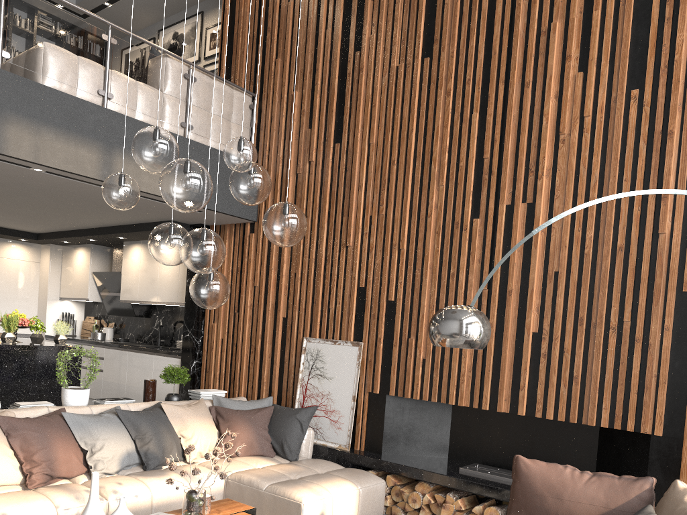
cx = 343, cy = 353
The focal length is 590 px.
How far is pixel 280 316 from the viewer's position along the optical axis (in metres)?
6.02

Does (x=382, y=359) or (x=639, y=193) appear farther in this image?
(x=382, y=359)

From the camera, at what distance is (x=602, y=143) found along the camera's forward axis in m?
4.15

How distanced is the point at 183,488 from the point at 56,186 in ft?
9.97

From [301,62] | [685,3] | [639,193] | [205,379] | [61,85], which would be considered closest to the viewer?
[639,193]

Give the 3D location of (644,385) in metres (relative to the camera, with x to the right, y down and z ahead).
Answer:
(2.03, 0.22, 3.95)

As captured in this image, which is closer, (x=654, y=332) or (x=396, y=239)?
(x=654, y=332)

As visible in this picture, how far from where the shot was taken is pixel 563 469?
331cm

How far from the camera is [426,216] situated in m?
5.03

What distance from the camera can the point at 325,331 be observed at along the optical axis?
5.69m

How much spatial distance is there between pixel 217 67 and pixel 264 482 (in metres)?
5.68

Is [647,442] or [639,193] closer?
[639,193]

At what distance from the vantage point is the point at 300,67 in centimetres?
596

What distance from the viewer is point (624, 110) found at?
4063 millimetres

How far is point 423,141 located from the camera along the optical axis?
5.06 m

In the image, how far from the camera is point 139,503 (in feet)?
13.0

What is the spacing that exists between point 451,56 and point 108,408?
13.2 ft

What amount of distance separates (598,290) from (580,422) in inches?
37.3

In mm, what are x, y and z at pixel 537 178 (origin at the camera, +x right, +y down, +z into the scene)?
(1462, -1317, 4435)

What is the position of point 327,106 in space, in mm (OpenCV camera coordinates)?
(-161, -2407, 5741)

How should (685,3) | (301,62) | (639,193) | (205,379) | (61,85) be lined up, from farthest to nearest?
(205,379) → (301,62) → (61,85) → (685,3) → (639,193)

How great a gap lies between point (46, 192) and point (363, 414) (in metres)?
3.67

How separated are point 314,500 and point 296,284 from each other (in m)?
2.49
